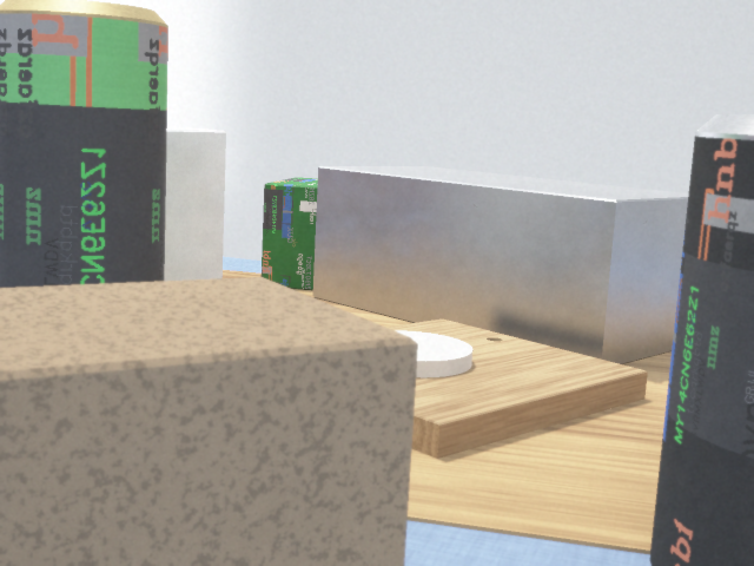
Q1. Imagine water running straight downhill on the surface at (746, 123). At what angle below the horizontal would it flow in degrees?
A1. 45

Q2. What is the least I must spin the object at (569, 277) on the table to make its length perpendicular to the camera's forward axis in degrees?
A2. 45

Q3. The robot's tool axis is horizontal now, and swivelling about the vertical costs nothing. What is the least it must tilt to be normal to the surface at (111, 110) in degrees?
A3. 0

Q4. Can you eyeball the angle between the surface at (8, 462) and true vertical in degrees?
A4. 0

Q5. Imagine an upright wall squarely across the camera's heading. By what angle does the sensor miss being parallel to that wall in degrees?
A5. 10

